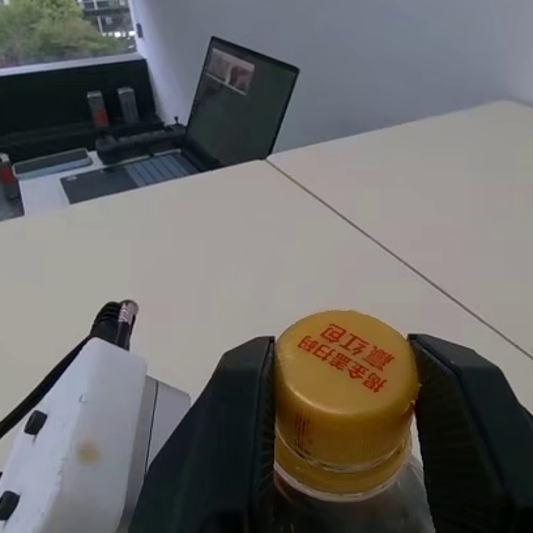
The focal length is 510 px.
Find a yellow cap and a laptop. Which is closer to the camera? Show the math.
Yellow cap: pixel (345, 371), depth ≈ 8.7 cm
Laptop: pixel (244, 88), depth ≈ 84.5 cm
Comparison: 8.7 < 84.5
Answer: yellow cap
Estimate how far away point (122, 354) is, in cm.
11.6
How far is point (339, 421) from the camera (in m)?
0.080
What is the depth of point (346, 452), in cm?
8.4
